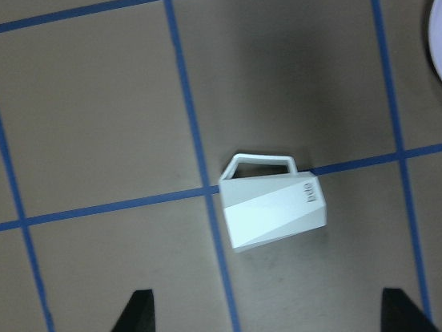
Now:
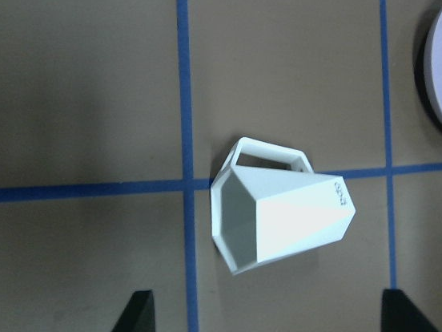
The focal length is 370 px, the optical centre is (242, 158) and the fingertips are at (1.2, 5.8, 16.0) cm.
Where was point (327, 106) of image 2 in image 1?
[321, 109]
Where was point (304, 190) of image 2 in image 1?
[272, 194]
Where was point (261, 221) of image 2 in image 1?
[232, 222]
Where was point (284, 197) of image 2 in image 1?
[250, 202]
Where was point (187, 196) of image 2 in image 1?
[208, 199]
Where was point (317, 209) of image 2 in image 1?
[283, 208]
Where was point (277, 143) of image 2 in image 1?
[266, 153]
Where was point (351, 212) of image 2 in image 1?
[321, 205]
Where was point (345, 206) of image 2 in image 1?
[314, 202]
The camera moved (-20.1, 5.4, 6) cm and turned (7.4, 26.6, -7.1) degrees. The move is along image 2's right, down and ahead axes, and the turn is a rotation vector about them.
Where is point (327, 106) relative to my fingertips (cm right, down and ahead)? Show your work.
In image 1: (321, 109)
Lens distortion: small
Corrected for the turn = (321, 109) rotated by (-7.4, -26.6, 7.1) degrees = (149, 157)
Disparity in x = 149 - 327 = -178 px
Pixels from centre = 149 - 242 = -93 px
Depth = (focal length * move right - pixels from centre * move ahead) / disparity = (370 * (-20.1) - (-93) * 6) / (-178) = (-7437 - (-558)) / (-178) = -6879 / (-178) = 38.6 cm
Right of the camera = (x - centre x) * depth / focal length = (327 - 242) * 38.6 / 370 = 8.9 cm
Down from the camera = (y - centre y) * depth / focal length = (106 - 158) * 38.6 / 370 = -5.4 cm
Offset = (right, down, depth) - fingertips = (8.9, -5.4, 38.6) - (1.2, 5.8, 16.0) = (7.7, -11.2, 22.6) cm
Would the fingertips close on that exact spot? no
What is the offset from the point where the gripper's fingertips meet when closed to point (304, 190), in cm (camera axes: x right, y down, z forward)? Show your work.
In image 1: (272, 194)
Lens distortion: small
Corrected for the turn = (272, 194) rotated by (-7.4, -26.6, 7.1) degrees = (83, 241)
Disparity in x = 83 - 304 = -221 px
Pixels from centre = 83 - 242 = -159 px
Depth = (focal length * move right - pixels from centre * move ahead) / disparity = (370 * (-20.1) - (-159) * 6) / (-221) = (-7437 - (-954)) / (-221) = -6483 / (-221) = 29.3 cm
Right of the camera = (x - centre x) * depth / focal length = (304 - 242) * 29.3 / 370 = 4.9 cm
Down from the camera = (y - centre y) * depth / focal length = (190 - 158) * 29.3 / 370 = 2.5 cm
Offset = (right, down, depth) - fingertips = (4.9, 2.5, 29.3) - (1.2, 5.8, 16.0) = (3.7, -3.3, 13.3) cm
Would the fingertips close on that exact spot? no
